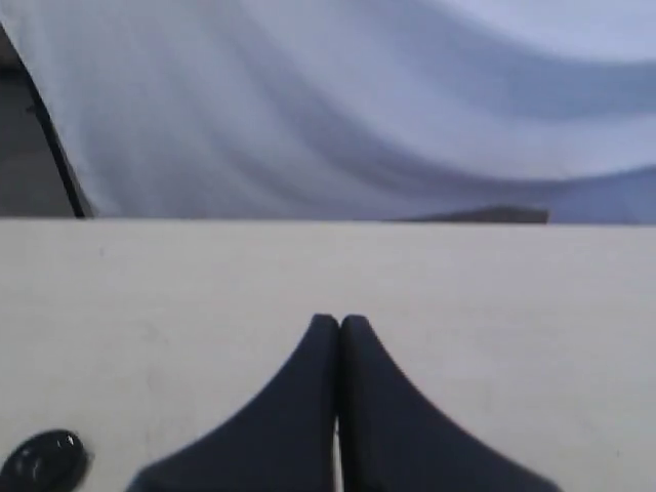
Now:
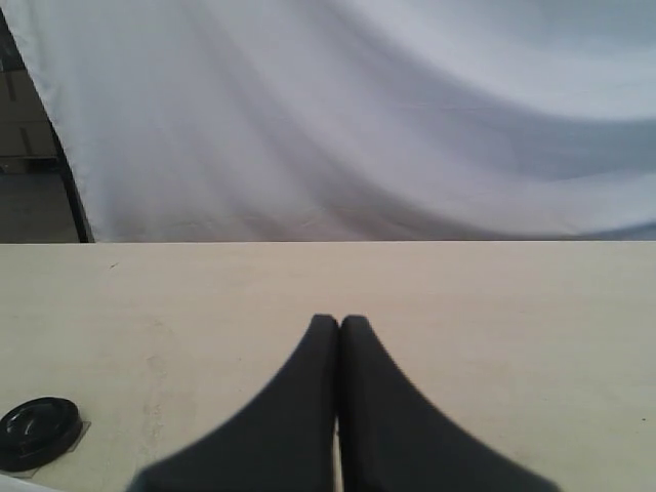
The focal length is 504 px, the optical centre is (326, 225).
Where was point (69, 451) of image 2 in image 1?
[77, 487]
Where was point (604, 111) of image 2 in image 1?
[612, 57]
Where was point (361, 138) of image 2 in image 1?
[354, 87]
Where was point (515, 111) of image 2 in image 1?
[519, 57]
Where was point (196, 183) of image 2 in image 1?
[180, 132]
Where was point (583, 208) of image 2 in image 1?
[580, 156]
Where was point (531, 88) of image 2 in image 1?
[538, 33]
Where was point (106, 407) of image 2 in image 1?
[108, 435]
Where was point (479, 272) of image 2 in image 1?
[473, 266]
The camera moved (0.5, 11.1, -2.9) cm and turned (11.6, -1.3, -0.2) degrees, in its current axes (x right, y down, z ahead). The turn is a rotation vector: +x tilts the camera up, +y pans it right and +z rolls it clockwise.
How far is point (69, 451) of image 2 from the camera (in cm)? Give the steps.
Match in image 1: (77, 487)
Lens distortion: small
Corrected for the turn = (77, 487) rotated by (-11.6, 1.3, 0.2) degrees = (56, 629)
Disparity in y = 629 - 451 = 178 px
Pixels from centre = 629 - 225 = 404 px
Depth = (focal length * move down - pixels from centre * move ahead) / disparity = (504 * 11.1 - 404 * (-2.9)) / 178 = (5594.4 - (-1171.6)) / 178 = 6766 / 178 = 38.0 cm
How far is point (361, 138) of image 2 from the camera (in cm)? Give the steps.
Match in image 1: (354, 87)
Lens distortion: small
Corrected for the turn = (354, 87) rotated by (-11.6, 1.3, 0.2) degrees = (365, 192)
Disparity in y = 192 - 138 = 54 px
Pixels from centre = 192 - 225 = -33 px
Depth = (focal length * move down - pixels from centre * move ahead) / disparity = (504 * 11.1 - (-33) * (-2.9)) / 54 = (5594.4 - 95.7) / 54 = 5498.7 / 54 = 101.8 cm
